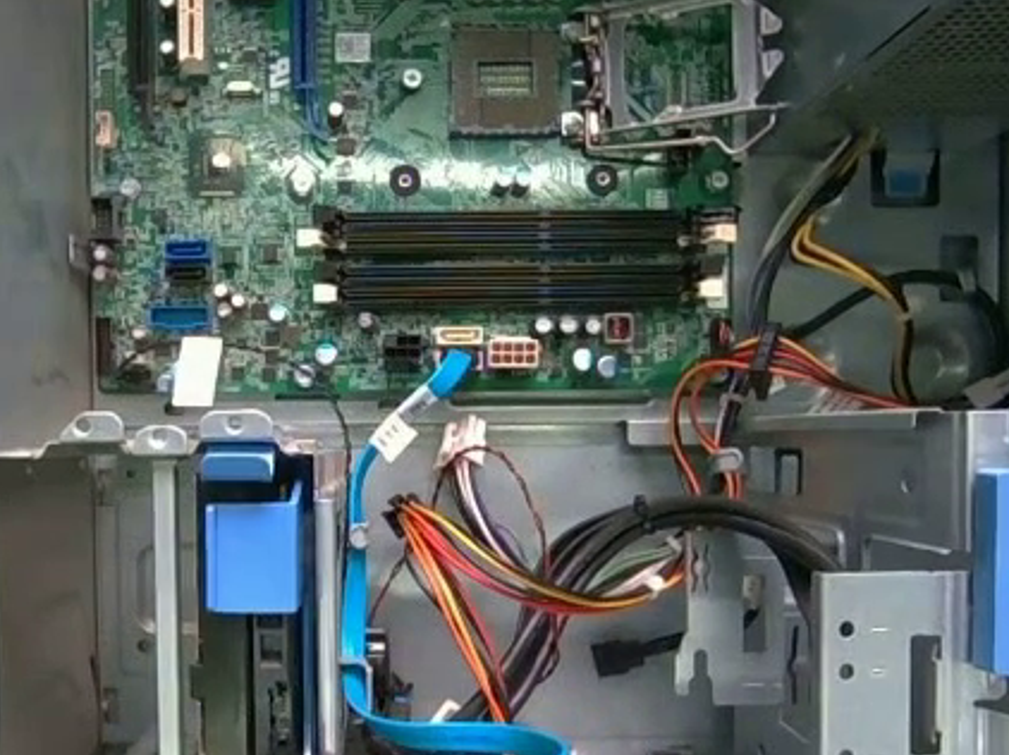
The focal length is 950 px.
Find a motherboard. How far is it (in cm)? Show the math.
Location: (414, 120)
Endpoints: (94, 138), (737, 138)
Apparent span = 737 − 94 = 643 px
True span ≈ 24.4 cm
Distance from the camera = focal length × true span / apparent span = 950 × 24.4 / 643 = 36.0 cm
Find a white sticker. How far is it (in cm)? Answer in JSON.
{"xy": [197, 369], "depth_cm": 30.8}
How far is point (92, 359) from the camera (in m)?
0.373
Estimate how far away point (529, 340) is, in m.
0.355
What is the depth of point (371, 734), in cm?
28.2
